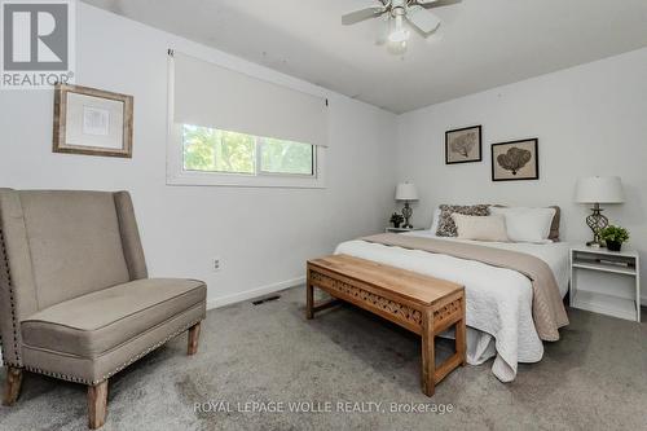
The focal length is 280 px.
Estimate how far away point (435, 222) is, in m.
3.503
